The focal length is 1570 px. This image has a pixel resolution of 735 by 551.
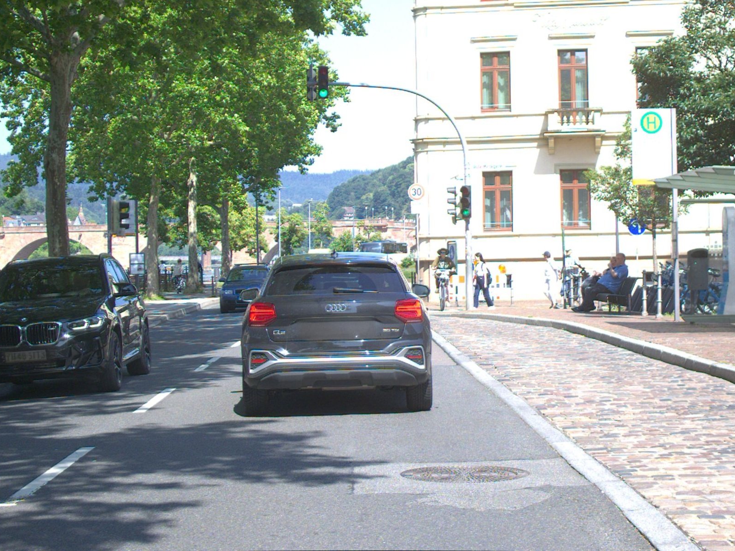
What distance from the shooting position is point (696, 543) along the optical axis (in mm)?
7752

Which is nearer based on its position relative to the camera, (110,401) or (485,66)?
(110,401)

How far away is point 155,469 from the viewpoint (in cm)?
1128

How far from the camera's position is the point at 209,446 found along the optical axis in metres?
12.4

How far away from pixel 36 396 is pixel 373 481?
9.20 meters

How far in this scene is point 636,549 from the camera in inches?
311

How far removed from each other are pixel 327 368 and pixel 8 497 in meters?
4.09

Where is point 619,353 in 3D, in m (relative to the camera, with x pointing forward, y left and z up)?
(21.50, -3.45, -1.06)

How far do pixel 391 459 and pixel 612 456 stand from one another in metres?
1.58

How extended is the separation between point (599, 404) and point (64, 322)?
680 centimetres

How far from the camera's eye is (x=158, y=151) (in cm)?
5834

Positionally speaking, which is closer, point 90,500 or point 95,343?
point 90,500

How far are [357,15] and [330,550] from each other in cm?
2753

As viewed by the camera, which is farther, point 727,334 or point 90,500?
point 727,334

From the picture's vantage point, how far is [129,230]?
135 ft

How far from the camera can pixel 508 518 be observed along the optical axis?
29.0ft

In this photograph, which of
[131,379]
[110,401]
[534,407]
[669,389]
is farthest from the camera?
[131,379]

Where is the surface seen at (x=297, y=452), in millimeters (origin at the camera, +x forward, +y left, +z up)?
(11995, 529, -1343)

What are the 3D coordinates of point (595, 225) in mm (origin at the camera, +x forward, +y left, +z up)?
(54614, -7913, 1711)

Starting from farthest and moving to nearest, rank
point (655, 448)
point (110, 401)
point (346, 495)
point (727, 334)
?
point (727, 334) > point (110, 401) > point (655, 448) > point (346, 495)

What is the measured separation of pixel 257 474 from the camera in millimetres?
10790

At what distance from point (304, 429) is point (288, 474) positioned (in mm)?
2802

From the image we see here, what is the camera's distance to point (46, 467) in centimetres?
1153
